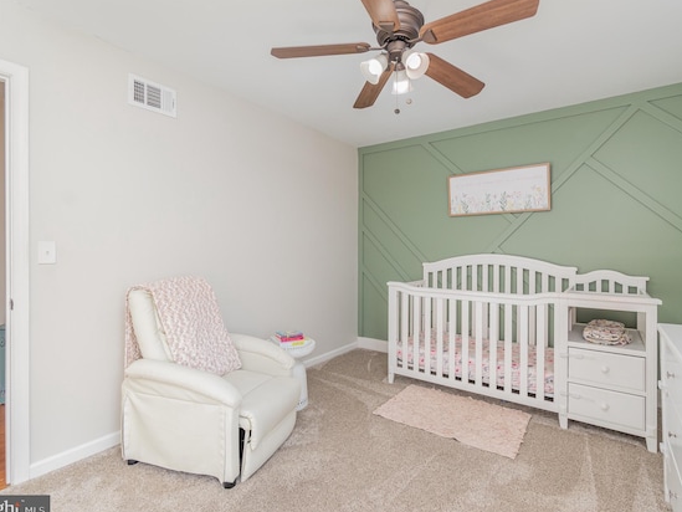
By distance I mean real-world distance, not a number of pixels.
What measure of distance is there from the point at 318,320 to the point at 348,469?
1.88 m

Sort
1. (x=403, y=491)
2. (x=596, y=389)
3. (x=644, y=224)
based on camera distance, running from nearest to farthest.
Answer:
(x=403, y=491) → (x=596, y=389) → (x=644, y=224)

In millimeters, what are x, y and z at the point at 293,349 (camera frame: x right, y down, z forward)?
(-350, 712, 2652)

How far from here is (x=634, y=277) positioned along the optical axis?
8.21 ft

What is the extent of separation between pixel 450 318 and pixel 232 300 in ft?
5.70

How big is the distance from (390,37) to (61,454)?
2710 mm

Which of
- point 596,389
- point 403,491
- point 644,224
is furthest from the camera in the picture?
point 644,224

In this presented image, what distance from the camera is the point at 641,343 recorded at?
216 cm

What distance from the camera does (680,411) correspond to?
1.21m

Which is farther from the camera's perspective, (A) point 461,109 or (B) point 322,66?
(A) point 461,109

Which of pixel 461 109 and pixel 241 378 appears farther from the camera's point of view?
pixel 461 109

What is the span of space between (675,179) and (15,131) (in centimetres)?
414

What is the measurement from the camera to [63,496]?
68.7 inches

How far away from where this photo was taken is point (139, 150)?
2312 mm

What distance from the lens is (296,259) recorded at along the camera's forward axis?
3425 millimetres

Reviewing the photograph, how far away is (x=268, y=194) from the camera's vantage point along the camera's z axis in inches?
124

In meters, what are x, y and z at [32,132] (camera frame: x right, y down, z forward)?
(-1.58, -0.64, 1.90)

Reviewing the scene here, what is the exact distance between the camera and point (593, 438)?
6.88ft

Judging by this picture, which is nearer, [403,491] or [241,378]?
[403,491]

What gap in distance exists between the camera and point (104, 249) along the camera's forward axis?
2.17 m

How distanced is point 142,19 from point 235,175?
1.14 metres

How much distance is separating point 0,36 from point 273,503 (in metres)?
2.62

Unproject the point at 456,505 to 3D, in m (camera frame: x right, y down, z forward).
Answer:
(0.55, 1.17, 1.60)
